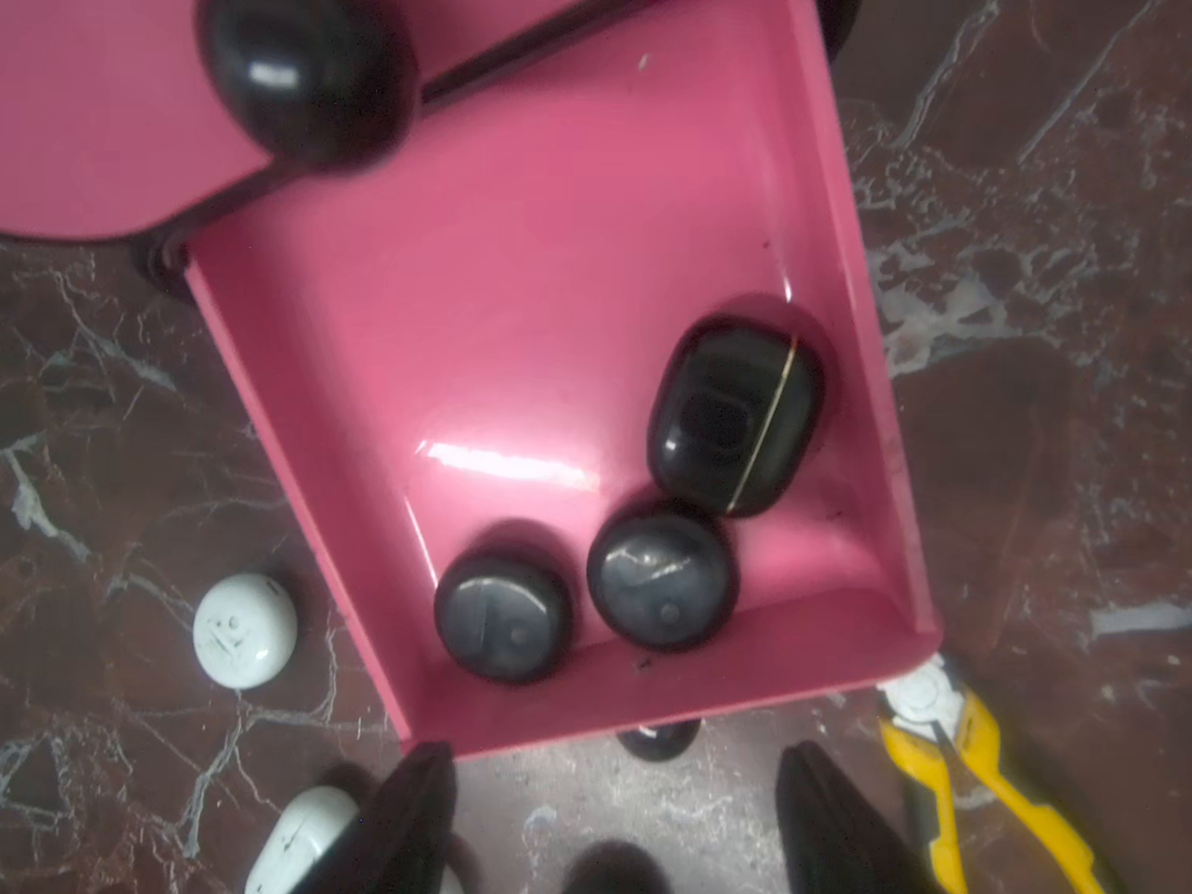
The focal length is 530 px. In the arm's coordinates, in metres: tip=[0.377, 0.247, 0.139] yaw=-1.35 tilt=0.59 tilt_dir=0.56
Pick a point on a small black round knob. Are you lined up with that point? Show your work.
Small black round knob: at (311, 64)
Going straight down, the gripper lands at: (665, 655)
Gap right in the picture ≈ -0.035 m
Gap up in the picture ≈ 0.100 m
Picture right, in the arm's axes = (cos(yaw), sin(yaw)) = (cos(-1.35), sin(-1.35)) = (0.219, -0.976)
Picture up, in the arm's axes = (-sin(yaw), cos(yaw)) = (0.976, 0.219)
Move = gap right × picture right + gap up × picture up = -0.035 × (0.219, -0.976) + 0.100 × (0.976, 0.219) = (0.090, 0.056) m
Goal = tip + move = (0.377, 0.247) + (0.090, 0.056) = (0.467, 0.303) m
Distance to move = √(0.090² + 0.056²) = 0.106 m
Lined up (within 0.02 m)? 0.106 ≥ 0.02, so no
